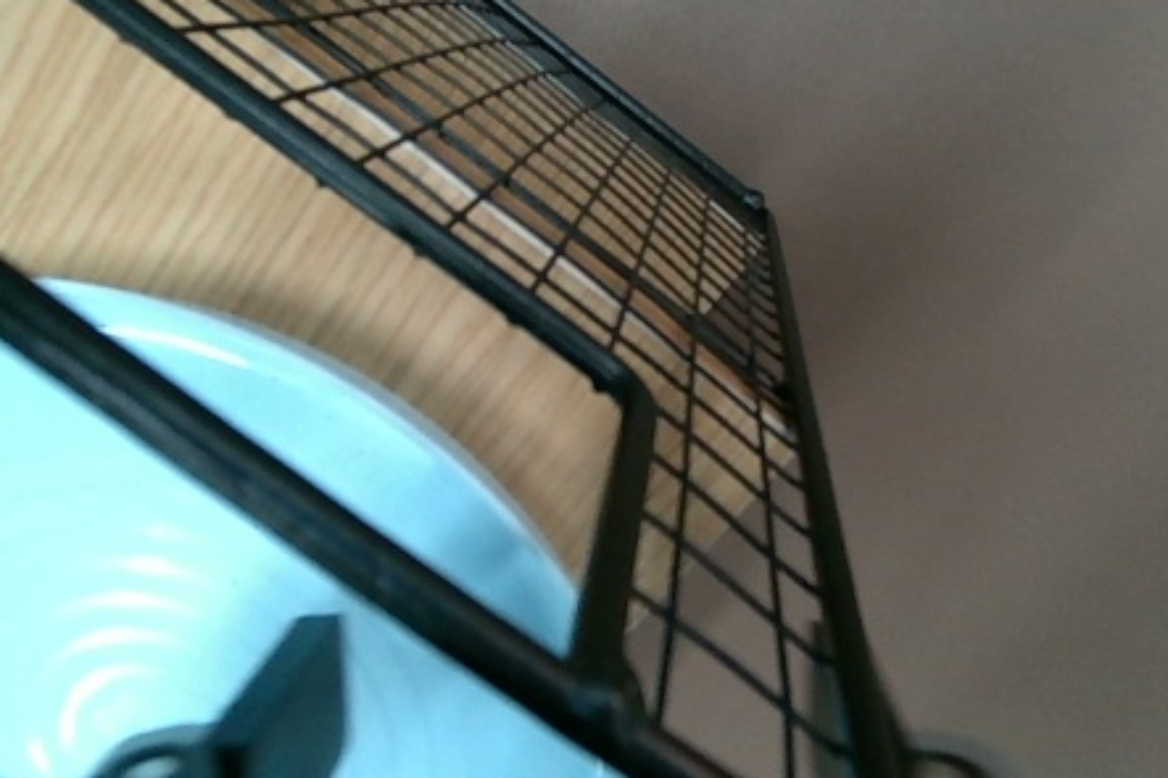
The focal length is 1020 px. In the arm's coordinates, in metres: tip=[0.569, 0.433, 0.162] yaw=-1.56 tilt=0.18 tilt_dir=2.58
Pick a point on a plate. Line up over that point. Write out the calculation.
Plate: at (25, 594)
Spot straight below the gripper: (661, 342)
Offset right in the picture ≈ -0.094 m
Offset up in the picture ≈ 0.009 m (measured parallel to the ground, though from here the point appears below the landing spot)
Picture right, in the arm's axes = (cos(yaw), sin(yaw)) = (cos(-1.56), sin(-1.56)) = (0.011, -1.000)
Picture up, in the arm's axes = (-sin(yaw), cos(yaw)) = (1.000, 0.011)
Move = offset right * picture right + offset up * picture up = -0.094 * (0.011, -1.000) + 0.009 * (1.000, 0.011) = (0.008, 0.094) m
Goal = tip + move = (0.569, 0.433) + (0.008, 0.094) = (0.577, 0.527) m
Length of the move = sqrt(0.008^2 + 0.094^2) = 0.094 m
Lined up before the move (within 0.02 m)? 0.094 >= 0.02, so no
